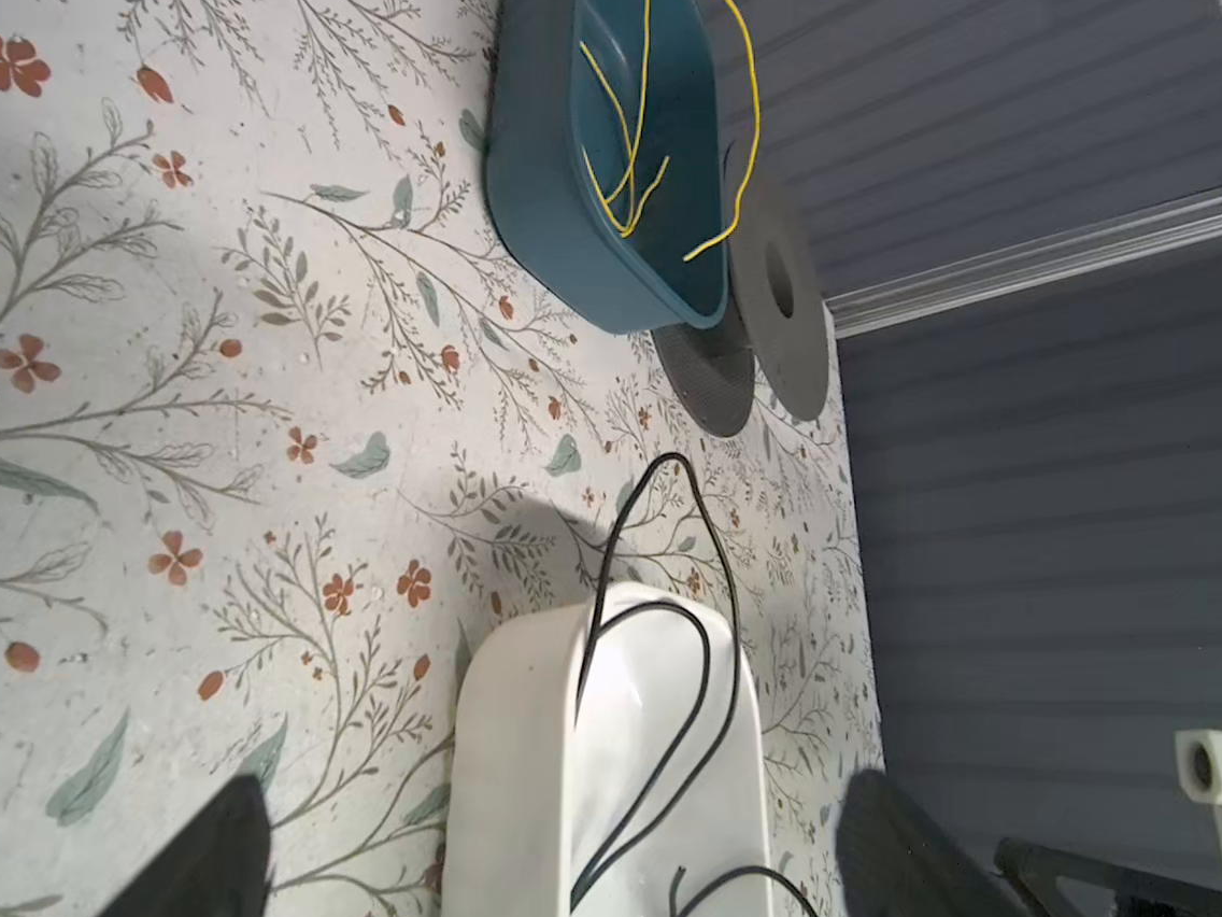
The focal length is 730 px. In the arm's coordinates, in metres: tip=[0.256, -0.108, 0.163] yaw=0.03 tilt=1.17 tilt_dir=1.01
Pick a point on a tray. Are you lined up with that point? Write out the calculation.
Tray: pixel (514, 816)
Where the gripper would land if it went straight down: (58, 785)
Error right in the image: about 0.124 m
Error up in the image: about -0.014 m
Image right, in the arm's axes = (cos(yaw), sin(yaw)) = (cos(0.03), sin(0.03)) = (1.000, 0.030)
Image up, in the arm's axes = (-sin(yaw), cos(yaw)) = (-0.030, 1.000)
Move = error right * image right + error up * image up = 0.124 * (1.000, 0.030) + (-0.014) * (-0.030, 1.000) = (0.124, -0.010) m
Goal = tip + move = (0.256, -0.108) + (0.124, -0.010) = (0.380, -0.118) m
Distance to move = sqrt(0.124^2 + (-0.010)^2) = 0.124 m
Lined up (within 0.02 m)? 0.124 >= 0.02, so no
